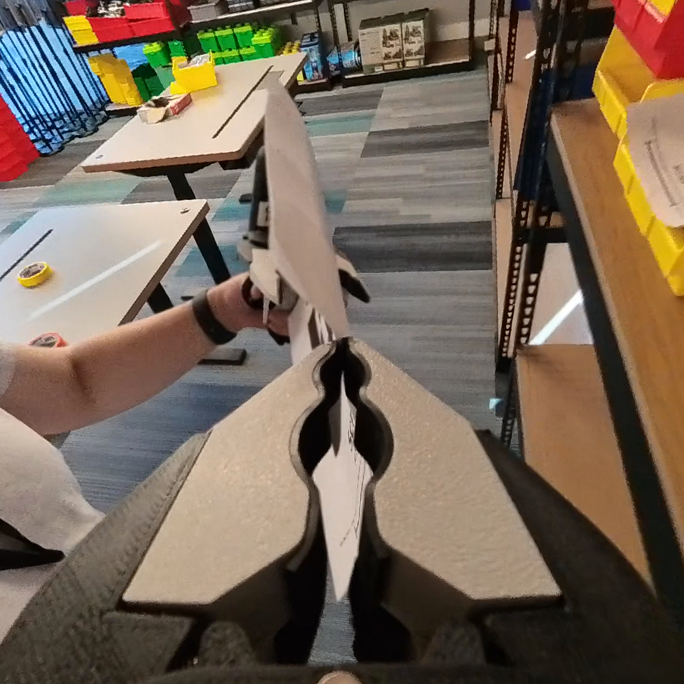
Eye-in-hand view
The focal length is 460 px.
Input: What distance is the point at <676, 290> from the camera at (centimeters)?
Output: Around 40.0 centimeters.
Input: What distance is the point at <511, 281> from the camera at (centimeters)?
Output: Around 157.1 centimeters.
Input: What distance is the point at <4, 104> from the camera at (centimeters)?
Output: Around 449.0 centimeters.
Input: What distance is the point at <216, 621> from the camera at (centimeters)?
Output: Around 5.9 centimeters.
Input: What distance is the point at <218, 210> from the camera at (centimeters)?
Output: Around 332.0 centimeters.
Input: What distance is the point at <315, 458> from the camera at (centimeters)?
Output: Around 10.5 centimeters.
